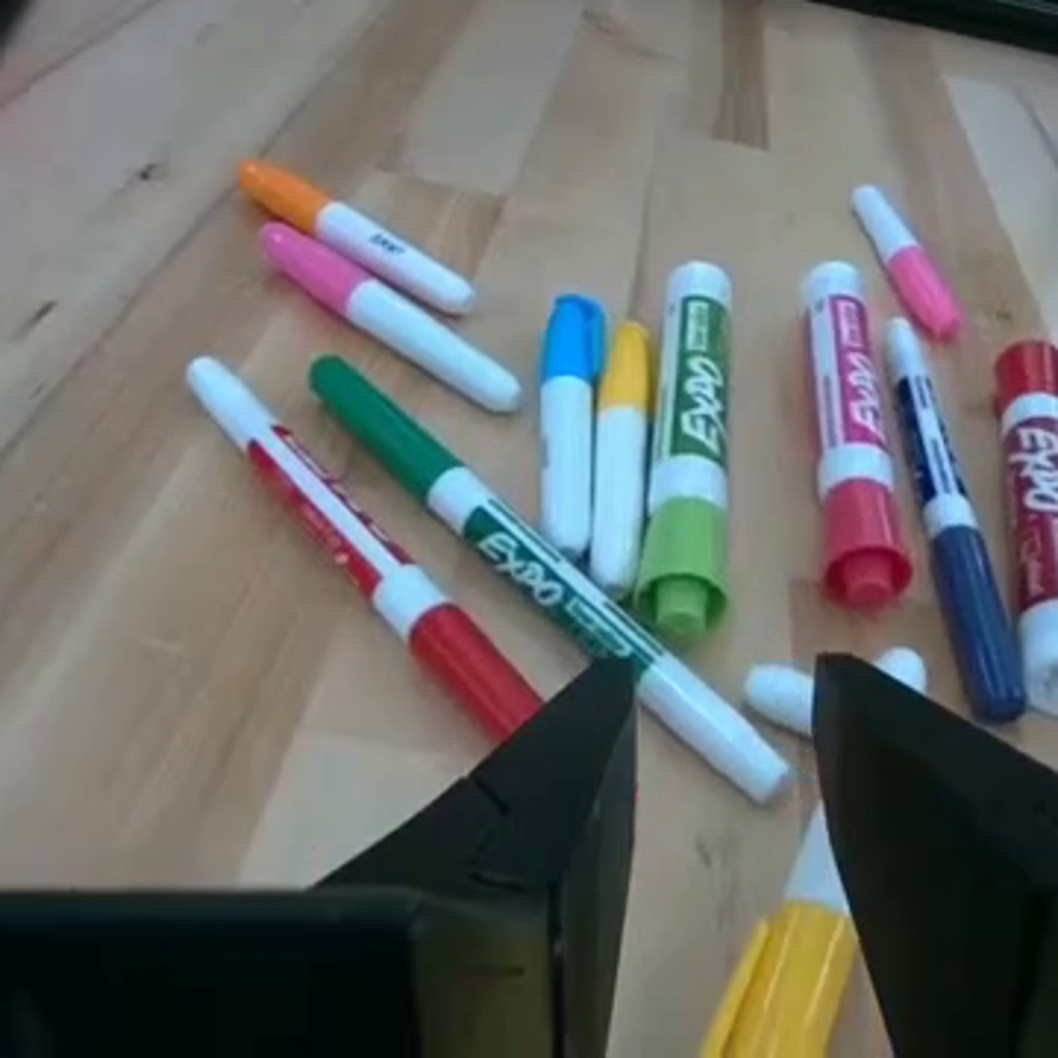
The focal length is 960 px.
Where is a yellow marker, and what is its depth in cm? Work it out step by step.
Pixel: (774, 985)
Endpoints: (752, 926), (849, 968)
Size in the image = √((849 − 752)² + (968 − 926)²) = 106 px
Real size ≈ 1.5 cm
Depth = focal length × real size ÷ size in the image = 960 × 1.5 ÷ 106 = 13.6 cm
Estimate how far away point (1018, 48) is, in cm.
52.5
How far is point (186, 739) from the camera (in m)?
0.154
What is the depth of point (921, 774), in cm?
7.7
